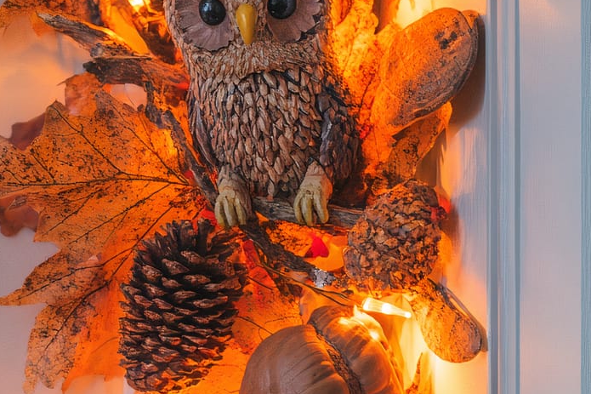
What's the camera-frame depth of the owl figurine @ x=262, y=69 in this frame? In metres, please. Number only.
0.584

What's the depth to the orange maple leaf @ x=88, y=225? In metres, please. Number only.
0.643

